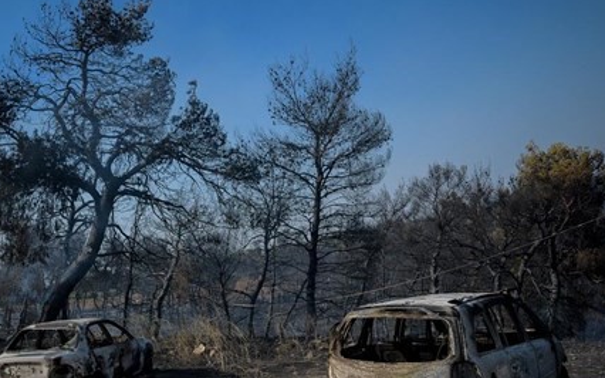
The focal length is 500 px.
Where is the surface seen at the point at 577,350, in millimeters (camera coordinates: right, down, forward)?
(6457, 3817, 12518)

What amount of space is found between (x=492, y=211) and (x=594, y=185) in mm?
5449

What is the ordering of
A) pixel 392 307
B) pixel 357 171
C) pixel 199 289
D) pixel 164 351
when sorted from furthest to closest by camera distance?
pixel 199 289, pixel 357 171, pixel 164 351, pixel 392 307

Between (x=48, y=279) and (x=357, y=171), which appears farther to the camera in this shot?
(x=48, y=279)

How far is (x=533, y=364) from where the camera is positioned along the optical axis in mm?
6487

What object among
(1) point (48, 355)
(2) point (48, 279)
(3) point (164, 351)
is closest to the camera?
(1) point (48, 355)

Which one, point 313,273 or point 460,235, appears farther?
point 460,235

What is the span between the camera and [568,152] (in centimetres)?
3187

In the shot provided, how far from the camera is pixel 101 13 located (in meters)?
16.0

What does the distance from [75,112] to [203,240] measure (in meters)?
6.34

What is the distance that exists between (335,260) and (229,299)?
12.2 meters

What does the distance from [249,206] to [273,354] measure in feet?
18.4

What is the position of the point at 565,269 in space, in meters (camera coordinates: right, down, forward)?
(14.19, 4.36, 28.64)

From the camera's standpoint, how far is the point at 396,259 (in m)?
37.9

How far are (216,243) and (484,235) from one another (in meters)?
18.8

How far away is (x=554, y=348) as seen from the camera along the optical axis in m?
7.38

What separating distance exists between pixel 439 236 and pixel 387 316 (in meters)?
28.6

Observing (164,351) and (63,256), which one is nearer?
(164,351)

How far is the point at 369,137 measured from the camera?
74.8 ft

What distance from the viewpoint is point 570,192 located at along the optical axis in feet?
96.3

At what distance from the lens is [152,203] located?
1736 cm

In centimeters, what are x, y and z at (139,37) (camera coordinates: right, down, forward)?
(-558, -518, 1673)

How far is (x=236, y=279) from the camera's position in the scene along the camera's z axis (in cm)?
3615
